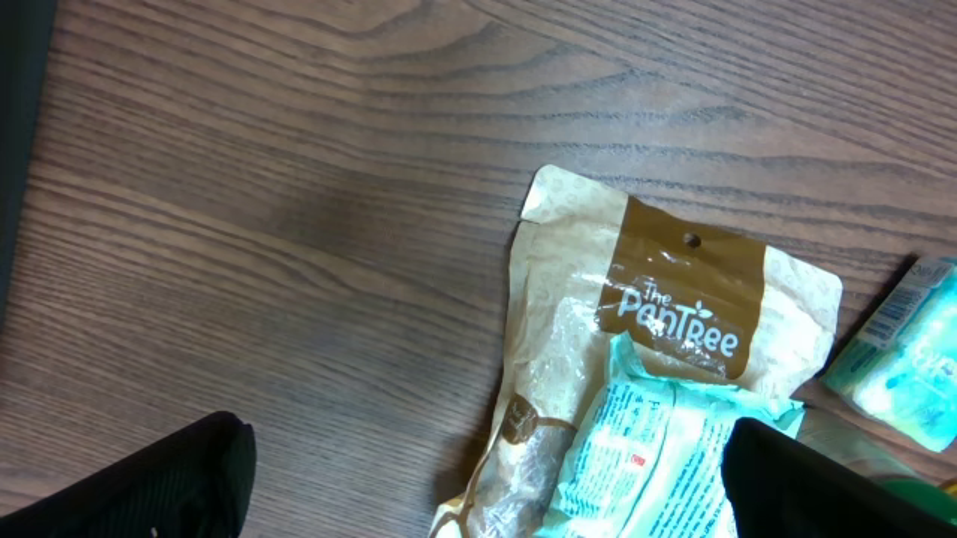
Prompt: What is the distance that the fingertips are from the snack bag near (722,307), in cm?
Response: 15.6

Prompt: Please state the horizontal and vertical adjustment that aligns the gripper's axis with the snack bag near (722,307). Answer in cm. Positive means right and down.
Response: 10.5, 3.4

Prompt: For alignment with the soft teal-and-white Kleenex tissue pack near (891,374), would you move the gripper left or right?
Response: right

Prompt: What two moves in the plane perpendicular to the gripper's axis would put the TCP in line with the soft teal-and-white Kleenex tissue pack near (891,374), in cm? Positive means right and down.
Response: 18.2, 6.2

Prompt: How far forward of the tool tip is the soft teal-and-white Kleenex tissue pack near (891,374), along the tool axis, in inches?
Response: 3.9

